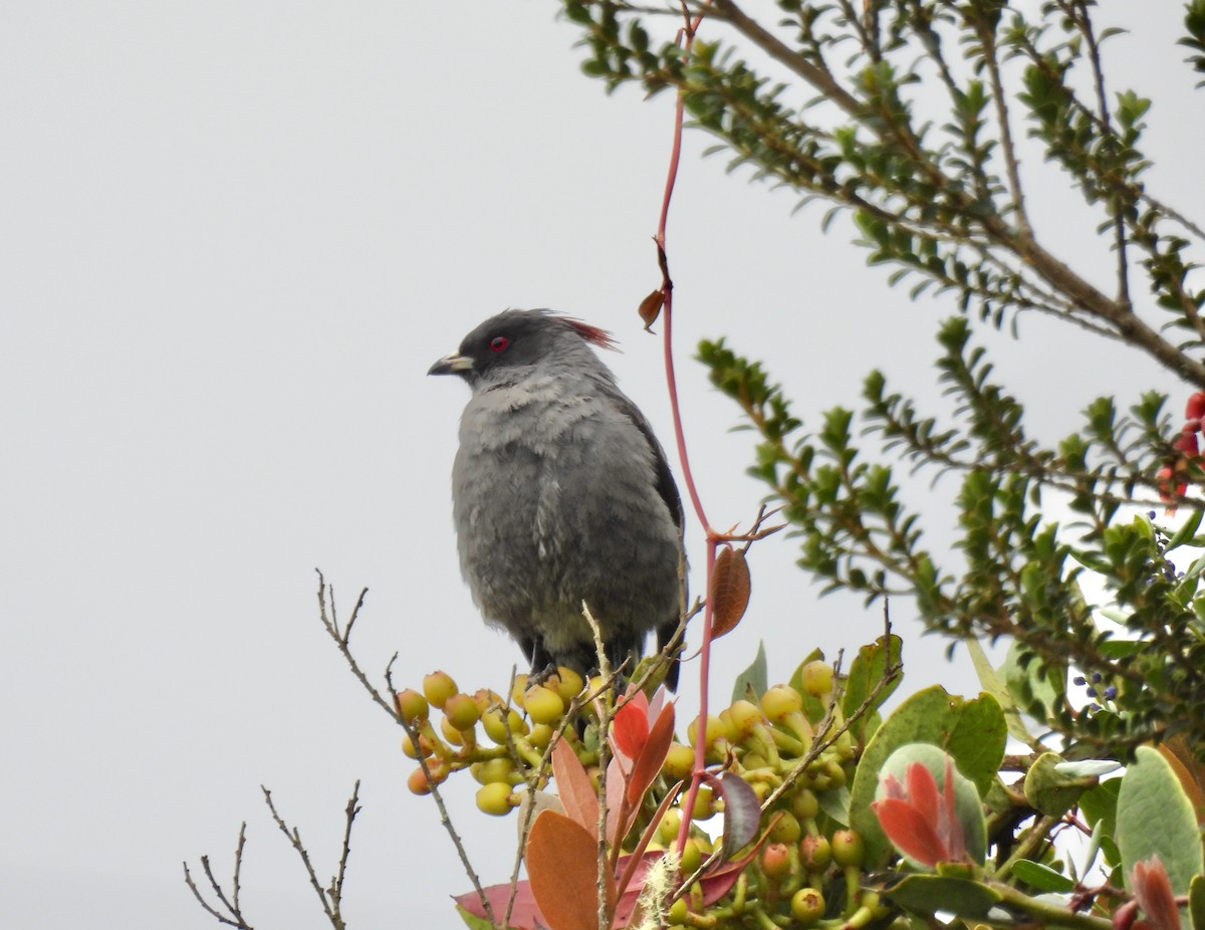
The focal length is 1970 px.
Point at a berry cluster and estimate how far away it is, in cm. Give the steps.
Position in the image: (495, 726)
Opposite edges: (402, 748), (579, 693)
Size in pixels = sqrt((579 - 402)^2 + (748 - 693)^2) = 185 px
Real size: about 7.6 cm
Distance = focal length * real size / size in pixels = 1970 * 7.6 / 185 = 80.9 cm
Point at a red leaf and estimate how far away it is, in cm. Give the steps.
Position in the image: (574, 788)
Opposite edges: (558, 742), (595, 839)
Size in pixels = sqrt((595 - 558)^2 + (839 - 742)^2) = 104 px
Real size: about 3.8 cm
Distance = focal length * real size / size in pixels = 1970 * 3.8 / 104 = 72.0 cm
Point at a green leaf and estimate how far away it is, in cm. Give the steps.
Position in the image: (932, 728)
Opposite edges: (850, 817), (994, 699)
Size in pixels = sqrt((994 - 850)^2 + (817 - 699)^2) = 186 px
Real size: about 6.8 cm
Distance = focal length * real size / size in pixels = 1970 * 6.8 / 186 = 72.0 cm
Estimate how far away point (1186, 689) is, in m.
0.641
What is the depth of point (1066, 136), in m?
0.648
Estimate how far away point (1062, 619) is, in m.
0.641
